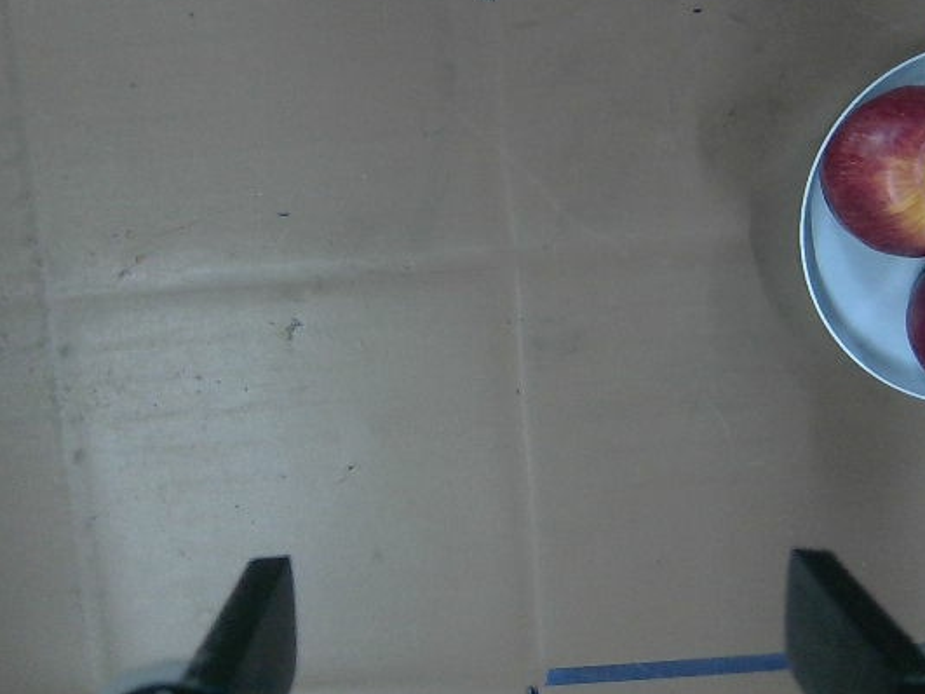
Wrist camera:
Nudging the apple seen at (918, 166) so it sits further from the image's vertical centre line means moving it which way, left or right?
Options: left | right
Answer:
right
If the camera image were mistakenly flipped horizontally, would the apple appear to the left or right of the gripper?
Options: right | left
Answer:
left
